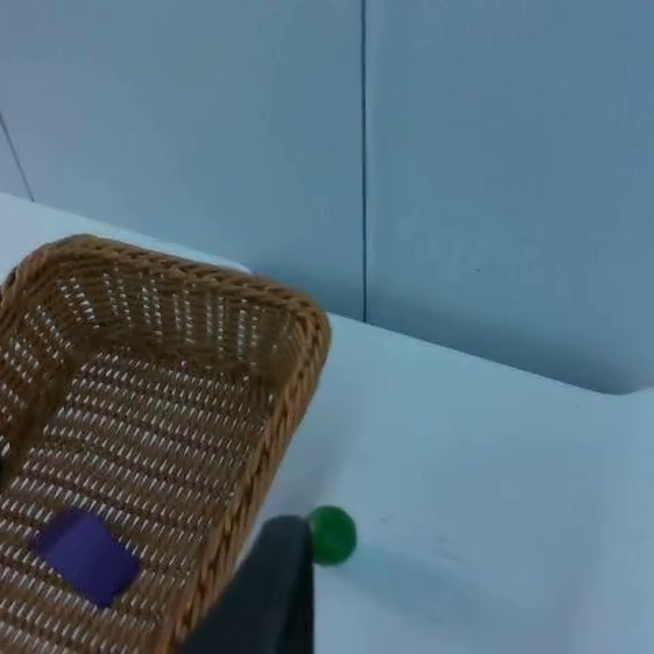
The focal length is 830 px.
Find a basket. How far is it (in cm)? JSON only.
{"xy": [138, 382], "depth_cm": 71.6}
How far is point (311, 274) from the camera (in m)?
0.85
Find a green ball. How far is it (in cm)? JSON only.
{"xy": [331, 525], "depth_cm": 62.5}
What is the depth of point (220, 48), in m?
0.68
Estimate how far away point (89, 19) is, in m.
0.71
